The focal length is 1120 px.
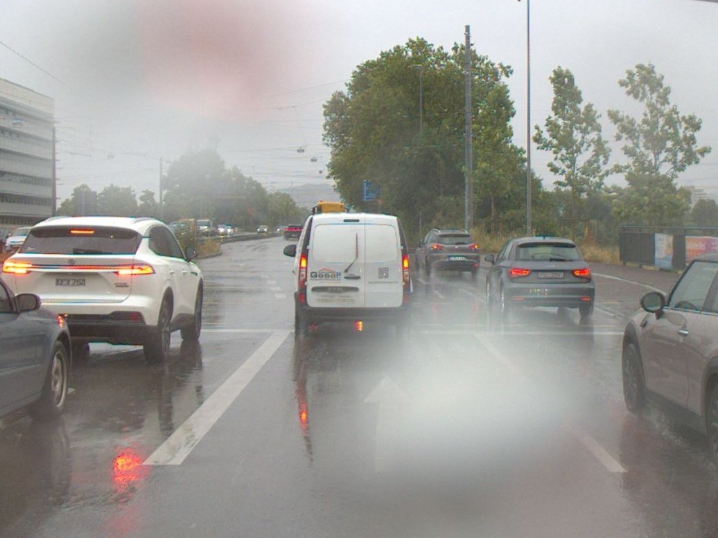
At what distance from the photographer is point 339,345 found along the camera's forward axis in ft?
52.7

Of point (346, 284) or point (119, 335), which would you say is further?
point (346, 284)

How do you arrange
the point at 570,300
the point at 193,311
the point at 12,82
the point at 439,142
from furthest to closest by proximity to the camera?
the point at 439,142
the point at 570,300
the point at 193,311
the point at 12,82

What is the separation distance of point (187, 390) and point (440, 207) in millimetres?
61791

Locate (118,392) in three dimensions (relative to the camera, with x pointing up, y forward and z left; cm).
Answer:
(-130, 1254, 265)

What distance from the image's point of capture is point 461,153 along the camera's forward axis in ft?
250

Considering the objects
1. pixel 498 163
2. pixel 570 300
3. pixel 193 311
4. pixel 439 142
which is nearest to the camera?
pixel 193 311

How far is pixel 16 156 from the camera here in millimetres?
12515

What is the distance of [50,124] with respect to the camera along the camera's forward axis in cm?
1249

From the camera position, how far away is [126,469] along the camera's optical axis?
12518 millimetres

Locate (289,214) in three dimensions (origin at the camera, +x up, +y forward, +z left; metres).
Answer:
(0.75, 16.11, 1.00)

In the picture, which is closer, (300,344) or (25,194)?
(25,194)

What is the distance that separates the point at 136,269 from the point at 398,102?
67.9m

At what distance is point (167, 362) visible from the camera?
13076 millimetres

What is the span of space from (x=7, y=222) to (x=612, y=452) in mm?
7348

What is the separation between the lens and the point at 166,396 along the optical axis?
12.7 m

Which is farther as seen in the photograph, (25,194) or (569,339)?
(569,339)

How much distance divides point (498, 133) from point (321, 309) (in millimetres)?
45803

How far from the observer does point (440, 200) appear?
70.9m

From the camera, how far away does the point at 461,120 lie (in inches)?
3122

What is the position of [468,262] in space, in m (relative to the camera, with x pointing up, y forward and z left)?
(0.22, 35.20, -3.45)

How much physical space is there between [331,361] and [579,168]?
34733mm

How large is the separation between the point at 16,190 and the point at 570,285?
34.5ft
